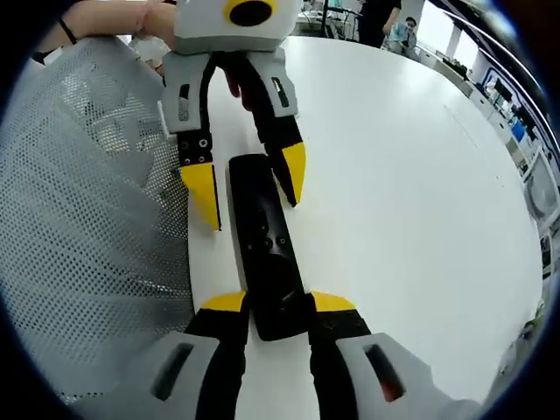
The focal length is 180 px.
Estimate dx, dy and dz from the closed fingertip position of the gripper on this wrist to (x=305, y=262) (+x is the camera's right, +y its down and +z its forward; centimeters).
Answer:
(0.9, -1.5, 0.6)

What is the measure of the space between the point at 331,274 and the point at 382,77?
43.8 centimetres

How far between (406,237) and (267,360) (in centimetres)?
15.8

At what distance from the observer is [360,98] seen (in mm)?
233

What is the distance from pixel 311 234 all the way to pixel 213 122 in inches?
7.01

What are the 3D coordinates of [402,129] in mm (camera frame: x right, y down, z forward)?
(181, -117, 204)

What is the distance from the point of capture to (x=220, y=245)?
0.140 meters

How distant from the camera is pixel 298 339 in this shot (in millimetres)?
109

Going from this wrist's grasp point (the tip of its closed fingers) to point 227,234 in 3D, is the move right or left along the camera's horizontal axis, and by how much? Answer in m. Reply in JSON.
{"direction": "left", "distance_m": 0.052}

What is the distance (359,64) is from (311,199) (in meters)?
0.426

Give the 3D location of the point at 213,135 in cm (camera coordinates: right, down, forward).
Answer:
(-7.5, -8.6, 19.2)

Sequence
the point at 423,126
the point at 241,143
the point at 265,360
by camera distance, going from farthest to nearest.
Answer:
the point at 423,126 > the point at 241,143 > the point at 265,360

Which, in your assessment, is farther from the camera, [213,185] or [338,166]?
[338,166]

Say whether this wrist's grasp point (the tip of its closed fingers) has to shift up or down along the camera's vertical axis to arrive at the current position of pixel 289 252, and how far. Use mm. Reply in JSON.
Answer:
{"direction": "up", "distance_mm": 25}

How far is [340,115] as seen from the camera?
0.208m

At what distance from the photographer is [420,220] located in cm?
14.5

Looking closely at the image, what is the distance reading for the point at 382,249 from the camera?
0.136m

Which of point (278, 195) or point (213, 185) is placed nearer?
point (213, 185)

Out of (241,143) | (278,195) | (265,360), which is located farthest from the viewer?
(241,143)

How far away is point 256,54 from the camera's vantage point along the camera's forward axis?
9.6cm

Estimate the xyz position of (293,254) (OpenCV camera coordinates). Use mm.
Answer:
(11, 32, 130)

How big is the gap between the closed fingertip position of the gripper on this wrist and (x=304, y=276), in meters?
0.009

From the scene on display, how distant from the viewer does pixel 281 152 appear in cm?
12.5

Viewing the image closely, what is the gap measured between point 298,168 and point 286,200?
0.108 ft

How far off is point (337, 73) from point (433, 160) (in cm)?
24.1

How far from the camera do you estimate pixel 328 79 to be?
26.0cm

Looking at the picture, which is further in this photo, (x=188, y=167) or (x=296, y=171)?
(x=296, y=171)
